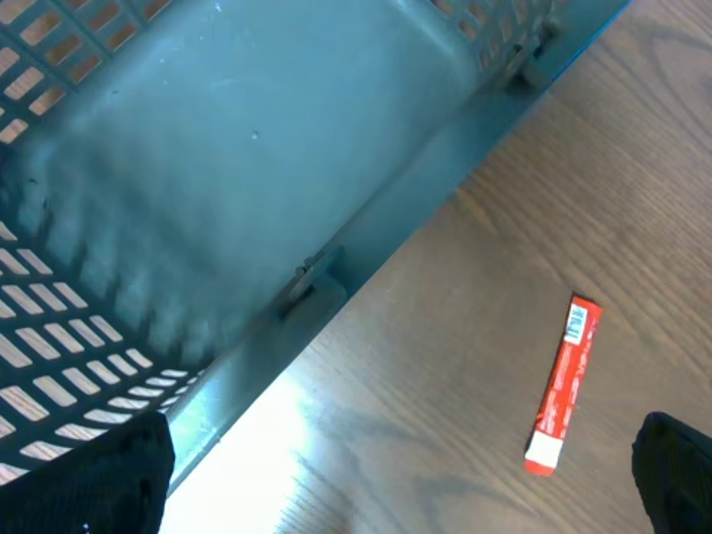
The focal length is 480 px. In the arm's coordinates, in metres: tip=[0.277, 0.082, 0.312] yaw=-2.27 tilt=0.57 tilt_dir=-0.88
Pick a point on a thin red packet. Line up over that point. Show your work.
Thin red packet: at (554, 416)
Spot straight below the gripper: (354, 345)
Offset right in the image ≈ 0.177 m
Offset up in the image ≈ -0.060 m
Image right, in the arm's axes = (cos(yaw), sin(yaw)) = (cos(-2.27), sin(-2.27)) = (-0.644, -0.765)
Image up, in the arm's axes = (-sin(yaw), cos(yaw)) = (0.765, -0.644)
Move = offset right · image right + offset up · image up = 0.177 · (-0.644, -0.765) + (-0.060) · (0.765, -0.644) = (-0.160, -0.097) m
Goal = tip + move = (0.277, 0.082) + (-0.160, -0.097) = (0.117, -0.015) m
Distance to move = √((-0.160)² + (-0.097)²) = 0.187 m
Lined up already (within 0.02 m)? 0.187 ≥ 0.02, so no
